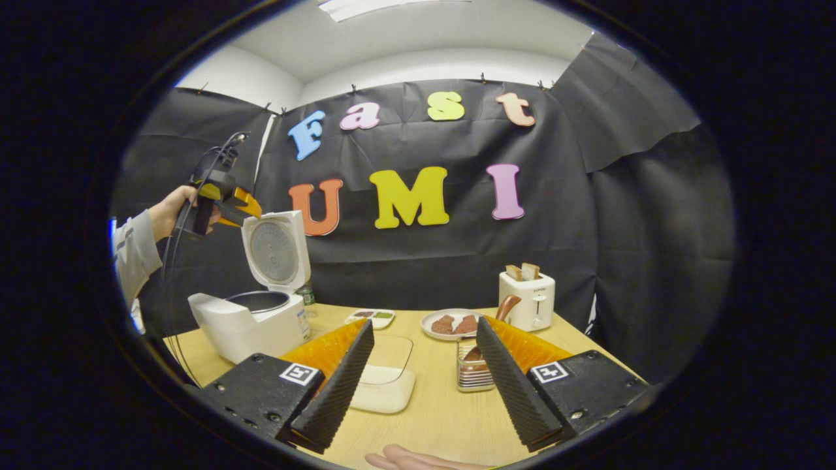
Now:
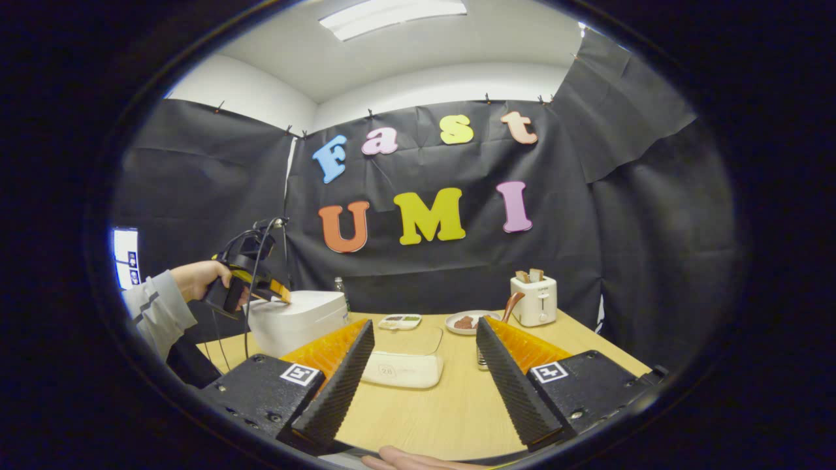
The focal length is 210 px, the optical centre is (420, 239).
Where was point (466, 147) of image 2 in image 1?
[455, 125]
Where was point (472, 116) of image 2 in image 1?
[464, 94]
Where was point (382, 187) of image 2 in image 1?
[358, 164]
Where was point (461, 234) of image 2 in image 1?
[444, 218]
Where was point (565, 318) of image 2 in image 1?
[560, 322]
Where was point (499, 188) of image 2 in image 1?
[489, 170]
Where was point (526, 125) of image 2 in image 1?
[524, 107]
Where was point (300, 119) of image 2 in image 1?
[283, 97]
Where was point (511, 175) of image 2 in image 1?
[503, 158]
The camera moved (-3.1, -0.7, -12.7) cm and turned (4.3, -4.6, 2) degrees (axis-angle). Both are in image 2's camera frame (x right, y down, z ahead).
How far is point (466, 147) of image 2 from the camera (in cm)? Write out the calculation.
In image 1: (455, 125)
Lens distortion: too large to triangulate
Depth ≈ 105.9 cm
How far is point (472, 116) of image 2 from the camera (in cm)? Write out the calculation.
In image 1: (464, 94)
Lens distortion: too large to triangulate
Depth ≈ 108.5 cm
